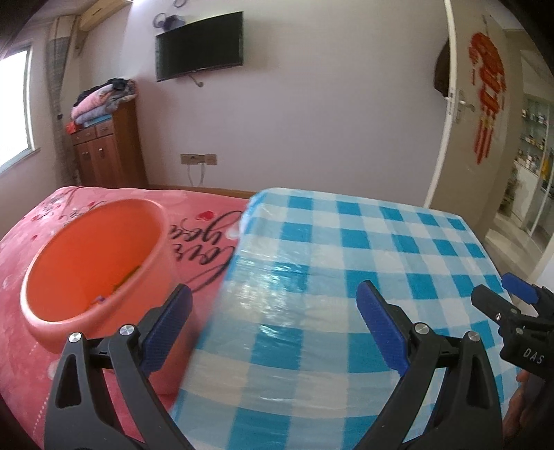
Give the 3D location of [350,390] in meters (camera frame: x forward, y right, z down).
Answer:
(0.171, 0.084, 0.182)

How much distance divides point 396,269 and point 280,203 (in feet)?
0.934

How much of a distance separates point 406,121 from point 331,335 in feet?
4.825

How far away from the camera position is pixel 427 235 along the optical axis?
392 mm

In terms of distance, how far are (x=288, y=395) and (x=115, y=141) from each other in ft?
6.474

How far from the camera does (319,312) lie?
0.857 feet

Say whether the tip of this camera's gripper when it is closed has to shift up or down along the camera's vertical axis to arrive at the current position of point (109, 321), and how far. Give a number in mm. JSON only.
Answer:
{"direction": "down", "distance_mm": 33}

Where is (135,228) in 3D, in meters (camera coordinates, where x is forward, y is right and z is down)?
(0.258, -0.199, 0.003)

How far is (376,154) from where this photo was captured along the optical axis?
4.271 ft

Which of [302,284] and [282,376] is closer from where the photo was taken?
[282,376]

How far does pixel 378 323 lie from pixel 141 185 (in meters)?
2.208

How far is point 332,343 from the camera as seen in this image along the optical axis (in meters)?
0.224

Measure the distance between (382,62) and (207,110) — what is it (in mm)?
1287

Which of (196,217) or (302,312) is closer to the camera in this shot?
(302,312)

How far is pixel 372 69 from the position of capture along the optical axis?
96.9 centimetres

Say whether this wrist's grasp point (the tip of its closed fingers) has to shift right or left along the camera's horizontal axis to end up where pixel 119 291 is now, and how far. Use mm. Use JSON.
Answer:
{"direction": "left", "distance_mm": 110}

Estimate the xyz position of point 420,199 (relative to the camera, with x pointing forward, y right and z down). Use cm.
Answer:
(139.2, 117.2, -21.1)

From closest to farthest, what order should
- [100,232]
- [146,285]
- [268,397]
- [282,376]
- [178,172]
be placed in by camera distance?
[146,285] → [268,397] → [282,376] → [100,232] → [178,172]

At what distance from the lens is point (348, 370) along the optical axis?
0.192m

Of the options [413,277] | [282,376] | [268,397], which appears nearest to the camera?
[268,397]

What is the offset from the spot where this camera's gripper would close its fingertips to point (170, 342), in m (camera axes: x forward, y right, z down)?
(-0.052, -0.047, 0.018)

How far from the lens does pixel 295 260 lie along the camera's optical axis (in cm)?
34.1

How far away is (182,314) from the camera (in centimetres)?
9.5

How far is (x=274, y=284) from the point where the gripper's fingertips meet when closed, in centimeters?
17.7

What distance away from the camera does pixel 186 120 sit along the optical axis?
1439 millimetres

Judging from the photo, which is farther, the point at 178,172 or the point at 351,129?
the point at 178,172

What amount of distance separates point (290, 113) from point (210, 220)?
1041 mm
